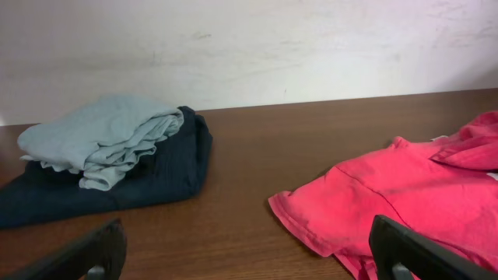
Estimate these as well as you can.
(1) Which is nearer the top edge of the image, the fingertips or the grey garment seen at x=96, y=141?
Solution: The grey garment seen at x=96, y=141.
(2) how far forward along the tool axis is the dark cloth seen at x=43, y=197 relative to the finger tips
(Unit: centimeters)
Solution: 17.7cm.
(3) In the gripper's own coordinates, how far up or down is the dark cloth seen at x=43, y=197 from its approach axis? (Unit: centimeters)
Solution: Down 12.9cm.
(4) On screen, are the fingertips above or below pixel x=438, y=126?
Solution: Below.
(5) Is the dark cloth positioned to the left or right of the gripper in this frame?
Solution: Left.
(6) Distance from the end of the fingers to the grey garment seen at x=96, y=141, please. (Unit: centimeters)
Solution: 30.3cm.
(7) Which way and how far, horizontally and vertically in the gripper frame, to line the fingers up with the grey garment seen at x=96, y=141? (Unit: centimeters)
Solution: Left 19.8cm, down 7.1cm.
